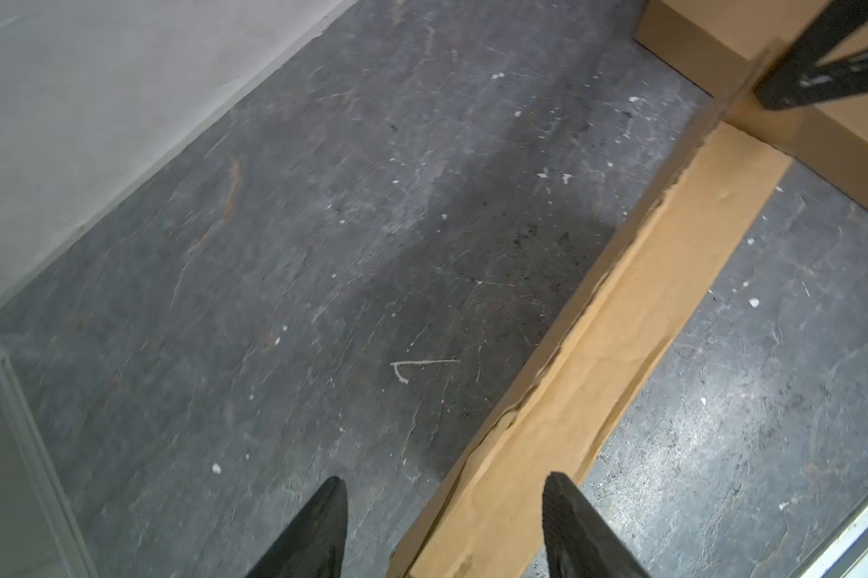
Where is the cardboard seen at 470,543 left-right relative to the gripper fingers, and how far? [centimeters] Answer in JSON. Count left as positive.
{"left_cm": -1.4}
How deep is the cardboard seen at 470,543 relative to the fingertips, in the gripper's pointing direction? [centimeters] Answer in JSON.
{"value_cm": 3.7}
Where is the cardboard seen at 470,543 vertically relative to where my hand is pointing, in the wrist camera image? [centimeters] Answer in JSON. Count down as positive.
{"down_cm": 8.1}
